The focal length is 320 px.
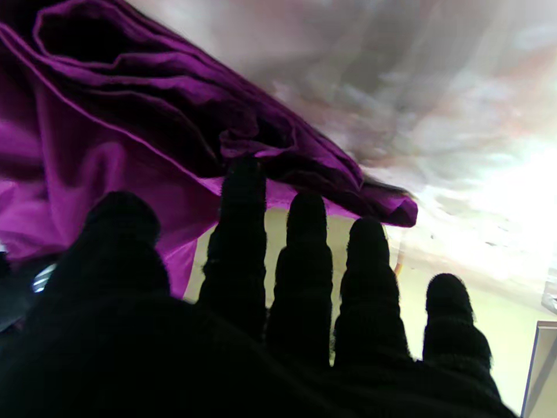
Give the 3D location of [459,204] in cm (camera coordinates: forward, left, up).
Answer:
(16.7, -9.8, 0.3)

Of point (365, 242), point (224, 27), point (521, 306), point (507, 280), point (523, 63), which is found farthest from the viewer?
point (521, 306)

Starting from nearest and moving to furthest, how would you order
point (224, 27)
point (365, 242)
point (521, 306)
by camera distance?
point (224, 27) < point (365, 242) < point (521, 306)

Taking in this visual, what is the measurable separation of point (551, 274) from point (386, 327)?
24.0cm

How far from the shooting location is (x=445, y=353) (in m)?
0.107

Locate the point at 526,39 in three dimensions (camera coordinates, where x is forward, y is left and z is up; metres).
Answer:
(0.062, -0.051, 0.035)

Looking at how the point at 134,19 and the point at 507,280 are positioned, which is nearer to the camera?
the point at 134,19

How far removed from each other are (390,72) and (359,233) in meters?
0.063

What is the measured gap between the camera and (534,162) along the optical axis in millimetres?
103

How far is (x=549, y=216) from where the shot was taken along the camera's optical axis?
0.139m

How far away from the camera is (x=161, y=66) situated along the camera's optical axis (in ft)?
0.395

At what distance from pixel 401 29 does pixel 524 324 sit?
0.713m

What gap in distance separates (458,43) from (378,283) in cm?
7.7

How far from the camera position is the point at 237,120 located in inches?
5.46

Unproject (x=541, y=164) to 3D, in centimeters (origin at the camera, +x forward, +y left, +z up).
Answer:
(10.3, -8.9, 1.5)

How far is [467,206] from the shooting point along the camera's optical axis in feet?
0.548

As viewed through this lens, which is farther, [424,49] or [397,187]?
[397,187]

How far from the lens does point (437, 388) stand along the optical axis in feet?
0.253

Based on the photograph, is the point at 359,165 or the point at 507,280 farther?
the point at 507,280

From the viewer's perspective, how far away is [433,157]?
0.414 ft

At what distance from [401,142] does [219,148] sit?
0.259 ft

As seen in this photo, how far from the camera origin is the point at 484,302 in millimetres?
606

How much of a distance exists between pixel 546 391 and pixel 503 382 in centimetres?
6.5
